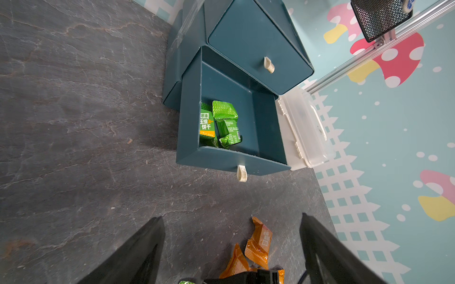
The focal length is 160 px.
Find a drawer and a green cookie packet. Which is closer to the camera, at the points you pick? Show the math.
Drawer: at (247, 37), depth ≈ 21.1 cm
Green cookie packet: at (225, 113), depth ≈ 27.5 cm
Depths: 21.1 < 27.5
Answer: drawer
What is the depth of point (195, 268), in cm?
23.8
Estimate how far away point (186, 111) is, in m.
0.21
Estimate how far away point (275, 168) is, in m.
0.27
